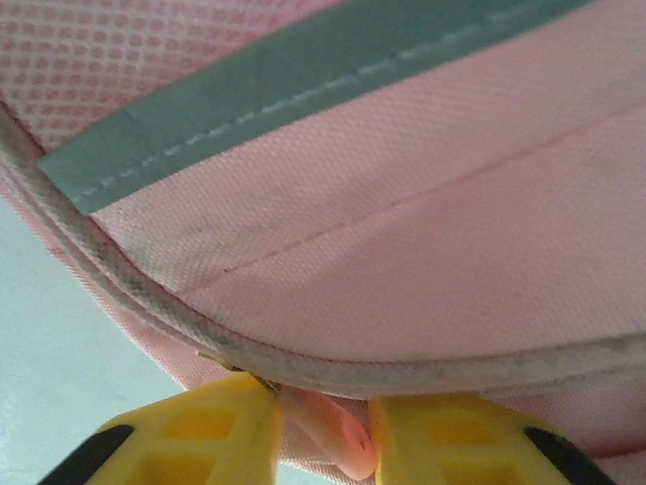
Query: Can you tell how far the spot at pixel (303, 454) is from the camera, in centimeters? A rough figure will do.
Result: 8
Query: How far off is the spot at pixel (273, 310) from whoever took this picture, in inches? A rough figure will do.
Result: 3
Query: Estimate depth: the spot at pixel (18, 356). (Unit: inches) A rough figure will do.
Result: 6
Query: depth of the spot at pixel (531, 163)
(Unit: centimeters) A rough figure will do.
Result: 7
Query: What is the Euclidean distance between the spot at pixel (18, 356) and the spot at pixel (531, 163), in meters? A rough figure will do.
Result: 0.19
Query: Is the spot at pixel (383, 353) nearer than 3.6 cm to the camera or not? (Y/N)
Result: N.
